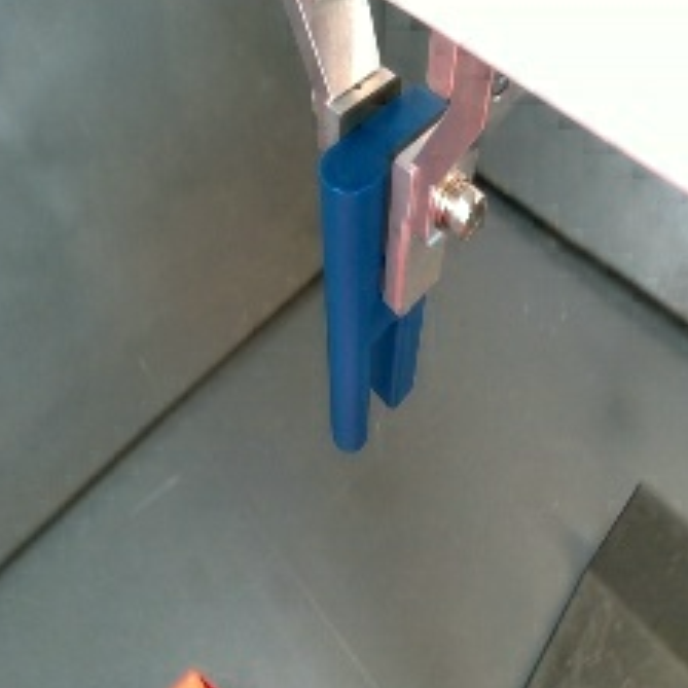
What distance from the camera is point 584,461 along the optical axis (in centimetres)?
26.6

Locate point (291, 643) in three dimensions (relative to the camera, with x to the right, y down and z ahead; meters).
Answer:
(-0.025, 0.107, 0.227)

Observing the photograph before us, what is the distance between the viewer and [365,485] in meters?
0.263

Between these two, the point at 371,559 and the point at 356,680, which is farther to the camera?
the point at 371,559

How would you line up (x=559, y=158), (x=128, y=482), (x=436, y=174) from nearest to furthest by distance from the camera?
1. (x=436, y=174)
2. (x=128, y=482)
3. (x=559, y=158)

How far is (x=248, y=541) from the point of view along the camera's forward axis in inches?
9.87

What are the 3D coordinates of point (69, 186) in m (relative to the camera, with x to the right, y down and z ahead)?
(-0.143, -0.061, 0.253)

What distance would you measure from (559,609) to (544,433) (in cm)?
7.4

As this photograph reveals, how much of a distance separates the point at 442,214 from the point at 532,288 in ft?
0.768

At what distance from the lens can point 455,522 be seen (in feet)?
0.827

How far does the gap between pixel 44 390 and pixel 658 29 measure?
27.5 cm

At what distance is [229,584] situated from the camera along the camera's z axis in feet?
0.789

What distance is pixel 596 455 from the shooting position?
26.7 cm

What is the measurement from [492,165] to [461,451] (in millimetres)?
181

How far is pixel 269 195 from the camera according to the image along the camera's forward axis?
0.309 m

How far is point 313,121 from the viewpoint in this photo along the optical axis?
1.060 ft

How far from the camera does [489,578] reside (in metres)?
0.238

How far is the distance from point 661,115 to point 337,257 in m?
0.082

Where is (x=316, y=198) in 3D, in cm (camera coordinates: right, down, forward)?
(-1.8, -7.3, 32.5)

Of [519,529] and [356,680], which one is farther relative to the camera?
[519,529]

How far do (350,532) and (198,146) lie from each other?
0.613 ft

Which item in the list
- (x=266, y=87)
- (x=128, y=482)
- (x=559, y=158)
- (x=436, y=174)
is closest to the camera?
(x=436, y=174)

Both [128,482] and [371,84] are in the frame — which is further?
[128,482]
